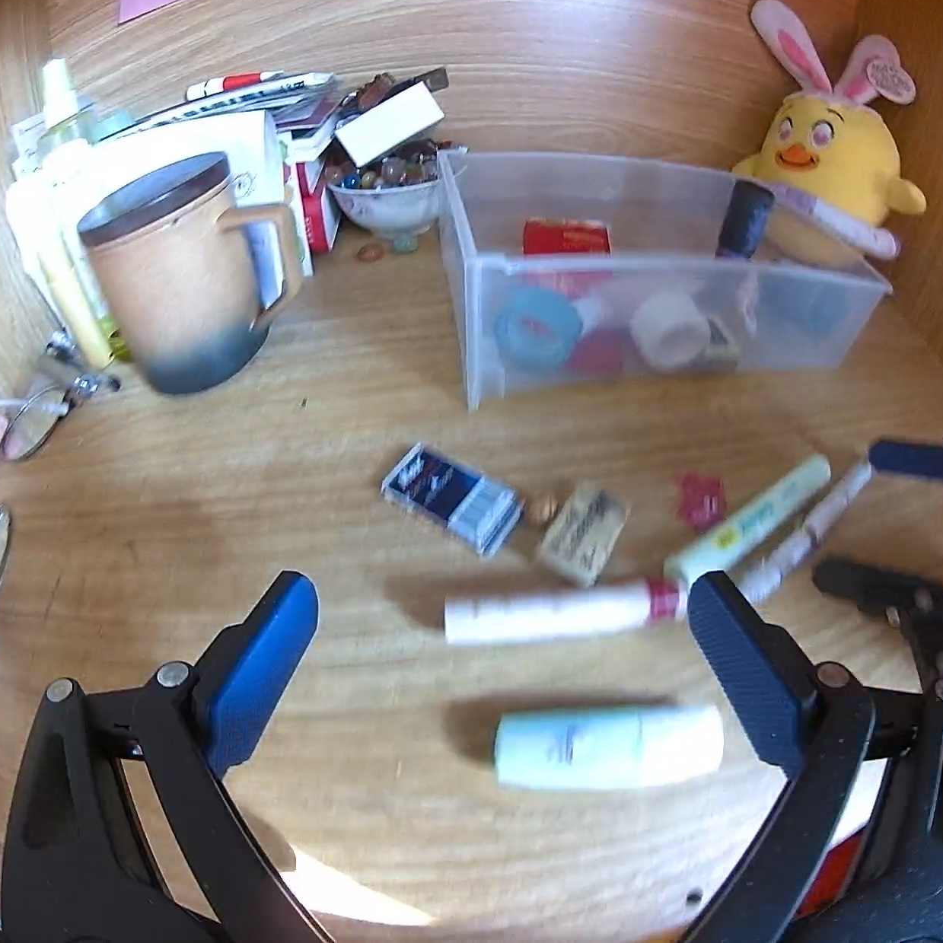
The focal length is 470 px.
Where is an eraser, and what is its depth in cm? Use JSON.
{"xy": [583, 533], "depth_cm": 16.9}
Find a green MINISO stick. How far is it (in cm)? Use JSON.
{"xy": [747, 525], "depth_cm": 16.6}
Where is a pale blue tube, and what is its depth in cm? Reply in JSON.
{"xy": [607, 746], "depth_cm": 11.7}
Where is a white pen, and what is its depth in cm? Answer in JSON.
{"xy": [805, 533], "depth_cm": 16.1}
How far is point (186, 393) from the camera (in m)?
0.22
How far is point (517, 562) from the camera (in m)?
0.17
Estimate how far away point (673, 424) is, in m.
0.22
